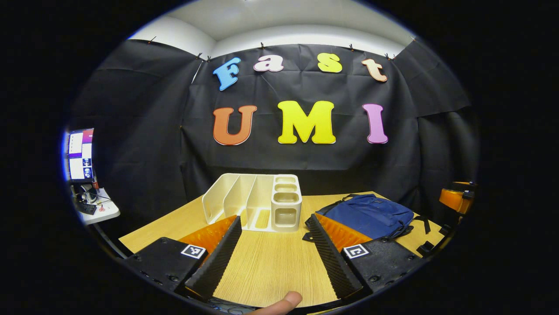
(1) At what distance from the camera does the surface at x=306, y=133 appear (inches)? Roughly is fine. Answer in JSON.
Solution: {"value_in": 31}
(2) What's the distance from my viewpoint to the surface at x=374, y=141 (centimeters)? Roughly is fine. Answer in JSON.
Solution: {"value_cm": 69}
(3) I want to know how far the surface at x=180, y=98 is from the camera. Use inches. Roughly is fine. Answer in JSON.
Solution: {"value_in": 30}
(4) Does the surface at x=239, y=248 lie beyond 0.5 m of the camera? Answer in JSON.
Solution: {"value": false}
